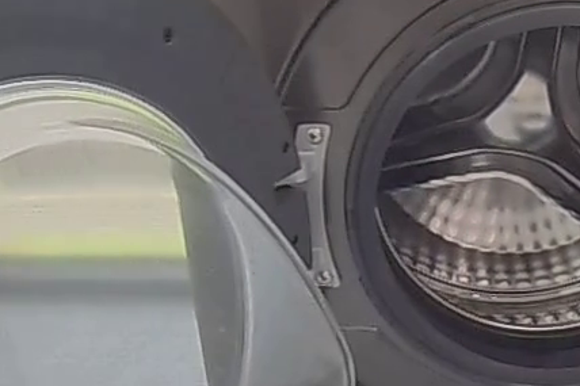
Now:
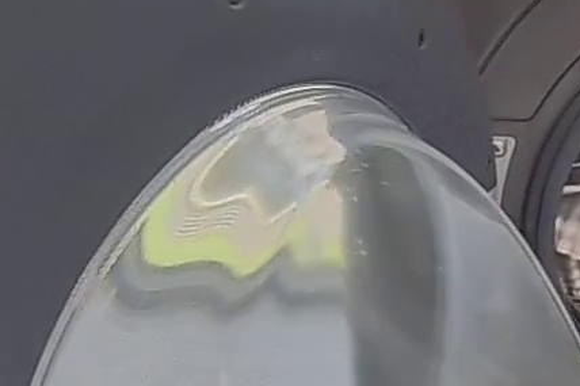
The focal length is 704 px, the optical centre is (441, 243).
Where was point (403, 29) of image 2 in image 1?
[145, 26]
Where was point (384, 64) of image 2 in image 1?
[122, 57]
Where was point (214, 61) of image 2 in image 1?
out of view
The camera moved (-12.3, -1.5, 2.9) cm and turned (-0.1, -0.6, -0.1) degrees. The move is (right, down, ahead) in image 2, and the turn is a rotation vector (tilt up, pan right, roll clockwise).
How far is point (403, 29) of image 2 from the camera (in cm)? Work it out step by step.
Same point in image 1: (145, 26)
Lens distortion: too large to triangulate
Estimated depth ≈ 29.0 cm
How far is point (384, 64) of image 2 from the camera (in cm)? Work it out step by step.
Same point in image 1: (122, 57)
Lens distortion: too large to triangulate
Estimated depth ≈ 28.2 cm
